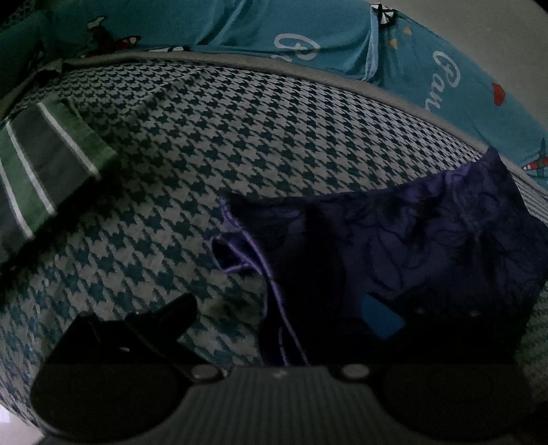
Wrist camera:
Is the point at (436, 200) more in the foreground than the point at (413, 281)?
Options: No | Yes
No
Please report the distance between the lens and the point at (117, 63).
Options: 65.9cm | 30.2cm | 13.8cm | 143.8cm
30.2cm
camera to the point at (250, 328) distance pls
Options: 15.2cm | 22.7cm
15.2cm
what is distance of the point at (188, 230) to the camera
Options: 10.1cm | 18.0cm
18.0cm
Which has the larger distance to the camera, the point at (284, 238) or the point at (475, 272)?
Options: the point at (475, 272) | the point at (284, 238)
the point at (475, 272)
